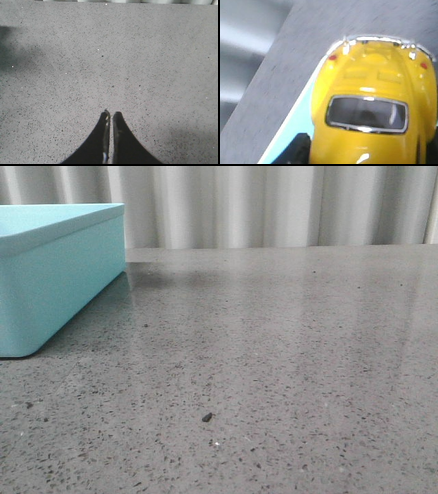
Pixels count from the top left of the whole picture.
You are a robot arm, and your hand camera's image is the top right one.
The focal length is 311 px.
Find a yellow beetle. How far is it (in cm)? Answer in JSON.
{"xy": [369, 152], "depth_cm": 9.1}
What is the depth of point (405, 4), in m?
0.383
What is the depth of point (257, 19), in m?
0.468
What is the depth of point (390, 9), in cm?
39.2
